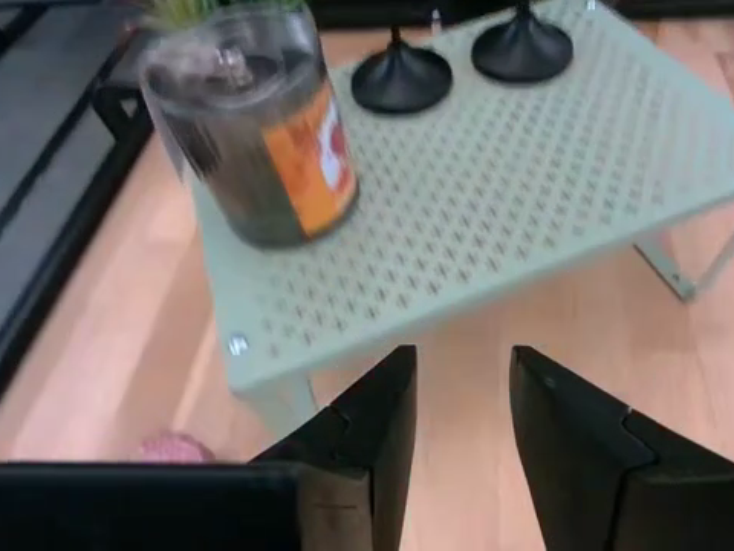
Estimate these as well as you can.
Tell me the distance from the viewpoint to the sage-green shelf @ (534,201). I need it in cm. Just the number.
25.8
How much distance separates the camera from the point at (234,218)? I need it in cm. Just the number.
25.4
Along the viewing direction, how far away is the point at (675,420)? I need it in cm. Just the number.
30.8
How far off is the point at (17,257) from whoever took this picture? I need it in cm. Just the number.
172.9
Quick check: how far is the sage-green shelf @ (534,201) from the point at (257,371)? I need it in cm. Just the number.
16.4
